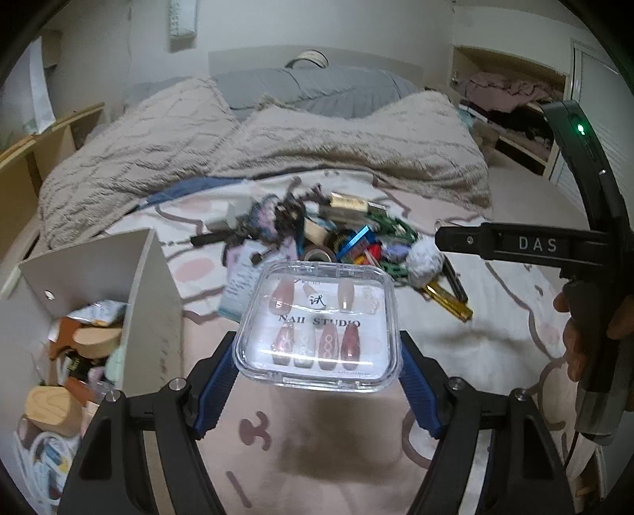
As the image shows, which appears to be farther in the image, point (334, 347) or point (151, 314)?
point (151, 314)

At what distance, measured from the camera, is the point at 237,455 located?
151 mm

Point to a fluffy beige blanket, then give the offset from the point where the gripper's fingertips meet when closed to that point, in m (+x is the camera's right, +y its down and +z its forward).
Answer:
[277,150], offset (-0.081, -0.290, 0.338)

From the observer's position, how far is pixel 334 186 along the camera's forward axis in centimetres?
43.1

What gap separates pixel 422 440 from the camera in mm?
159

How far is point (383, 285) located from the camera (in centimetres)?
12.4

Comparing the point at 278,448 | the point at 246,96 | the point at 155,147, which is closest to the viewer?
the point at 278,448

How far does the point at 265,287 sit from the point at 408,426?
174 millimetres

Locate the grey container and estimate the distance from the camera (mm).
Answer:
[131,300], 133 mm

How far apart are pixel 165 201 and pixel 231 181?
14.6 cm

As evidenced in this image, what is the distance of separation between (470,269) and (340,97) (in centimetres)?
74.7

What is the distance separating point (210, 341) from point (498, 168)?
111.4 centimetres

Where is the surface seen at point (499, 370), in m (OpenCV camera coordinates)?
(0.207, 0.112, 0.198)

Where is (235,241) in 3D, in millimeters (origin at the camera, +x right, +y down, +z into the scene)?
(-102, -38, 298)

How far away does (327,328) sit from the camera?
11.0 cm

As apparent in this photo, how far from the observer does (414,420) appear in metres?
0.17

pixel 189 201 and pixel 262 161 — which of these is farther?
pixel 262 161

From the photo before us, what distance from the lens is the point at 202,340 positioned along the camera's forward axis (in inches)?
9.18

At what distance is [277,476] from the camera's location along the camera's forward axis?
14.1 cm
